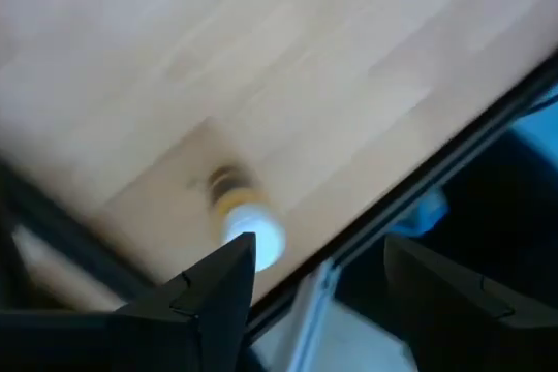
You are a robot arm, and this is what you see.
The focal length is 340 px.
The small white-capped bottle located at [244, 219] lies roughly 5.7 centimeters from the fingertips.
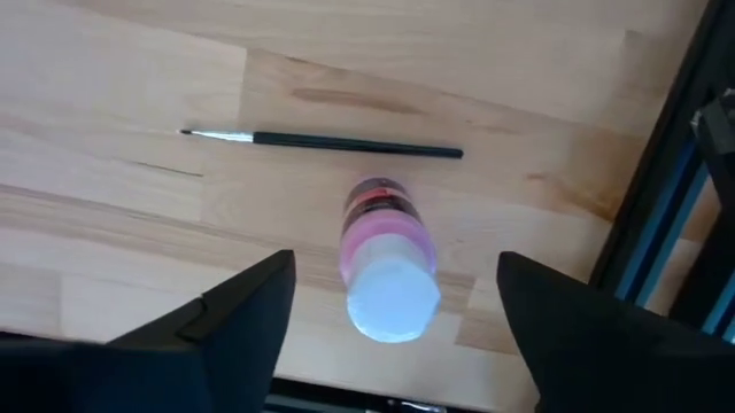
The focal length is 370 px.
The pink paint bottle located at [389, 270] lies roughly 0.8 centimeters from the fingertips.
